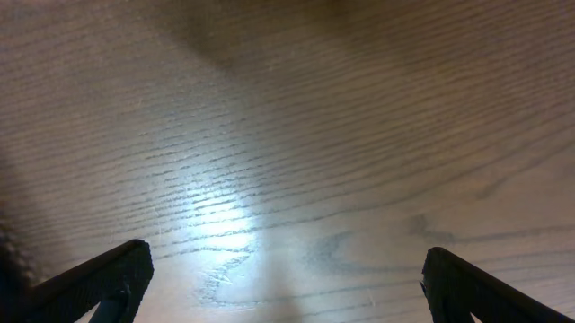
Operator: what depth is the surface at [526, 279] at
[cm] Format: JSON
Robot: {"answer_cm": 24.5}
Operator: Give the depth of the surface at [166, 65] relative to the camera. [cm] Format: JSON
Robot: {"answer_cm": 16.8}
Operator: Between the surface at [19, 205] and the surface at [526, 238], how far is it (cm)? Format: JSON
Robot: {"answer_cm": 37.1}
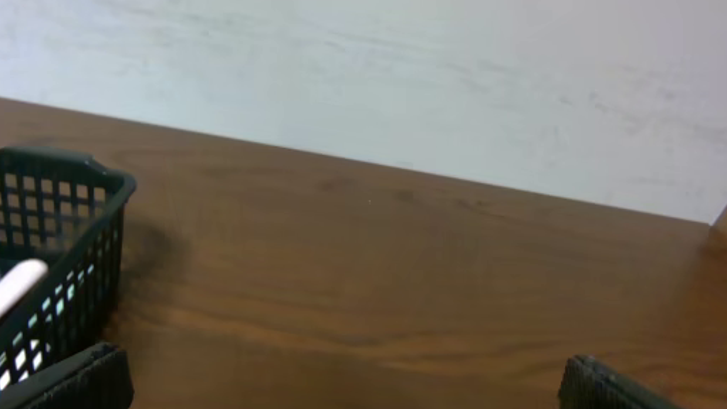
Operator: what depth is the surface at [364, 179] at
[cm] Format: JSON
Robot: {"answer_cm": 56.9}
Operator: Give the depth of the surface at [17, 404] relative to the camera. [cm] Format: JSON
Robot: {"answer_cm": 6.6}
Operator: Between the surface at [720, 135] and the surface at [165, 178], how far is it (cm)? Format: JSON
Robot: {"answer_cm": 66.7}
